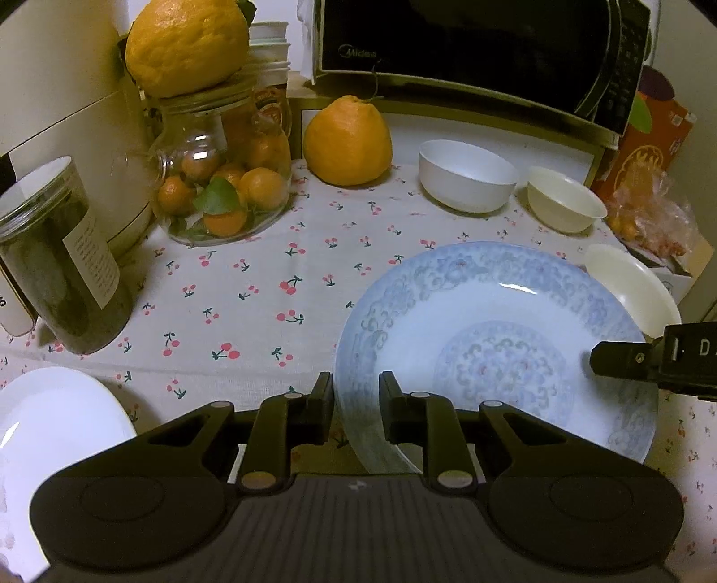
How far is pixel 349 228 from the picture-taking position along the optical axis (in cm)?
28.4

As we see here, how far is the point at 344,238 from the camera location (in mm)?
272

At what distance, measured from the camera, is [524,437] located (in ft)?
0.26

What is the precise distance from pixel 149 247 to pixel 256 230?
10.2 centimetres

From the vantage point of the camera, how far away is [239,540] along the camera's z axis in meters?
0.04

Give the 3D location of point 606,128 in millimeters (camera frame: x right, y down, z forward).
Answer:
(357, -252, 326)

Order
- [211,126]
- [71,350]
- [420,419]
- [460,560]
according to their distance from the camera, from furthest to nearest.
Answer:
[211,126], [71,350], [420,419], [460,560]

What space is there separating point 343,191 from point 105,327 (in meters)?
0.26

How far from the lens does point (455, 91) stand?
13.96 inches

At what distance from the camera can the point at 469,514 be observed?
0.05 m

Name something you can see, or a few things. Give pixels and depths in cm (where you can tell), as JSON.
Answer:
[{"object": "loose citrus", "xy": [347, 143], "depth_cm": 29.4}, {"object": "cherry-print tablecloth", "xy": [251, 287], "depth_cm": 22.6}, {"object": "microwave", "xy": [471, 50], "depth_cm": 26.8}, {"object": "white plate", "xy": [53, 426]}, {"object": "dark canister", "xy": [62, 260]}, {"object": "blue-patterned plate", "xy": [493, 323], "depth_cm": 19.6}]

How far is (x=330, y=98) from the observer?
350 millimetres

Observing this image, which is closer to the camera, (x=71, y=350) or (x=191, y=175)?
(x=71, y=350)

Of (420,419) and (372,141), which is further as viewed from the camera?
(372,141)

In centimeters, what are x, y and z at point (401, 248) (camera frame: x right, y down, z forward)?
(3.7, -4.7, 27.3)

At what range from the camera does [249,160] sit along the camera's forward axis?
0.27 m

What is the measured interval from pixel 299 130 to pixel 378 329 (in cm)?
31.2

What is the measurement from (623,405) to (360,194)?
0.967 feet
